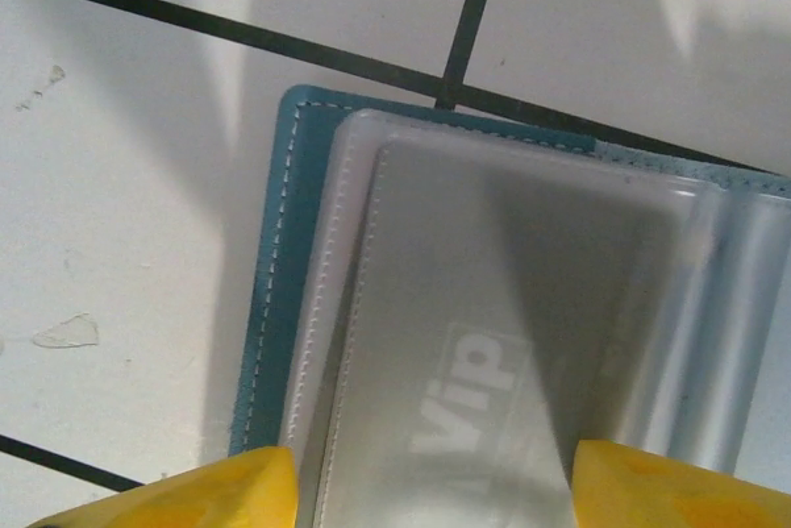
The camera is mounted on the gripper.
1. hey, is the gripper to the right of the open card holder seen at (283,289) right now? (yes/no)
Yes.
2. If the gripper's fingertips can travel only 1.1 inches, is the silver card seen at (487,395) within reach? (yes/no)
Yes.
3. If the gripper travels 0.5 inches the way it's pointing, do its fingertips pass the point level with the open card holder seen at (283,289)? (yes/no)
No.
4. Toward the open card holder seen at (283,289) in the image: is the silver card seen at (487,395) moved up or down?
Up.
